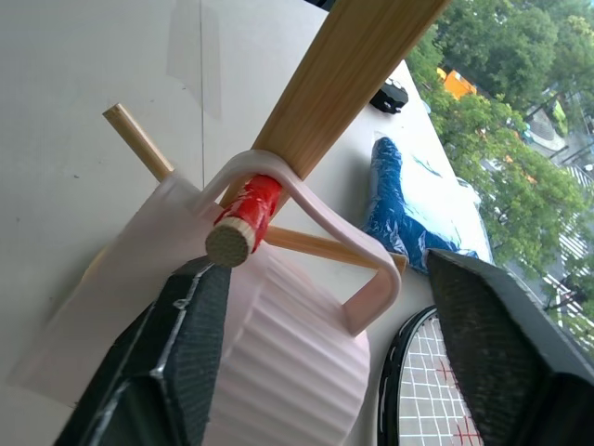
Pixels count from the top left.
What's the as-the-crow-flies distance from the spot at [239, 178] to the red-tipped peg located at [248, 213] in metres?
My estimate is 0.043 m.
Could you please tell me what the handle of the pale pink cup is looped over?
The cup's handle is looped over a wooden peg that has red wrapping near its end.
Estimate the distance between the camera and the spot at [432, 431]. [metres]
It's 0.260 m away.
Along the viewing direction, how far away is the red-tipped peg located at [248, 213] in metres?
Somewhere near 0.079 m.
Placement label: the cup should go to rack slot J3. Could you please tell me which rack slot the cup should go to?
Rack slot J3
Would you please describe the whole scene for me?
A pale pink ribbed cup hangs from a wooden stand with several pegs, above a light-coloured surface, with dark gripper fingers reaching in from the bottom of the view. A shiny blue package and a dark-rimmed item with a grid pattern are nearby. Green trees and a street can be seen at the upper right.
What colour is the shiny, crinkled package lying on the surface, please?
The shiny package is blue, with a bright whitish area on it.
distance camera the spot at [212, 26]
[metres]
That's 0.425 m.
